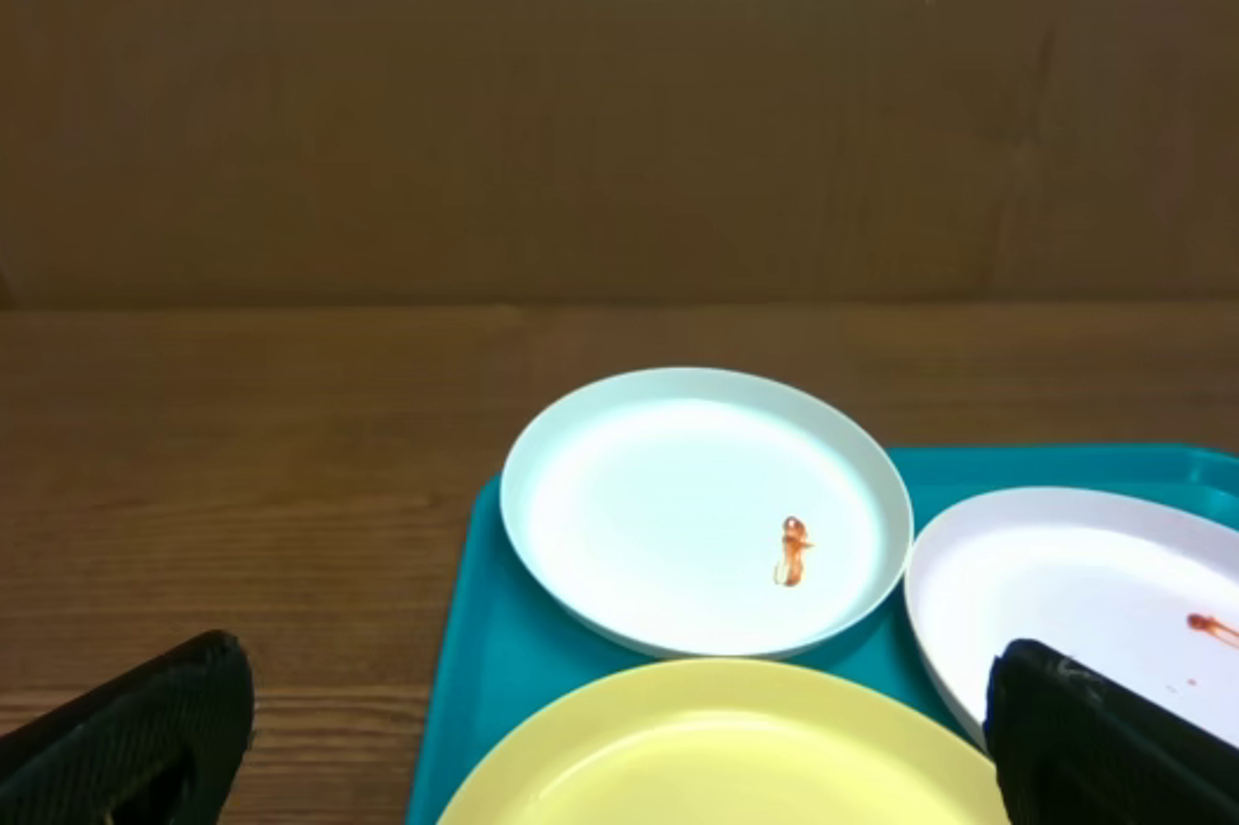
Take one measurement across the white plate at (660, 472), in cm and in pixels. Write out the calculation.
Actual size ≈ 18.3 cm
Opposite edges: (502, 511), (910, 511)
Size in the image = 910 − 502 = 408 px
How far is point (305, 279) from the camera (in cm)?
60.0
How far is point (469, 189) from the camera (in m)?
0.567
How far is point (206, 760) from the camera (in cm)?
8.6
